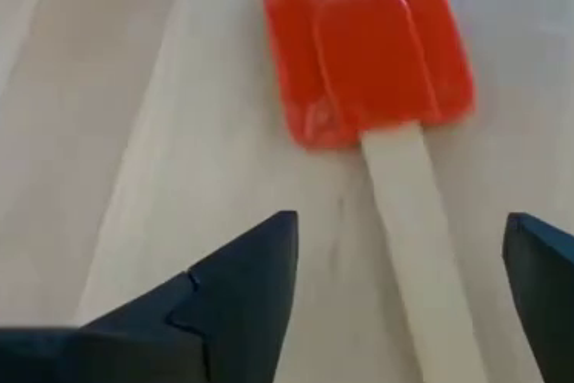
the handle @ (413, 266) approach depth from the jaw tips (mm) = 38
pre-approach fingertip alignment for the handle @ (413, 266) (mm) = 8 right, 34 down
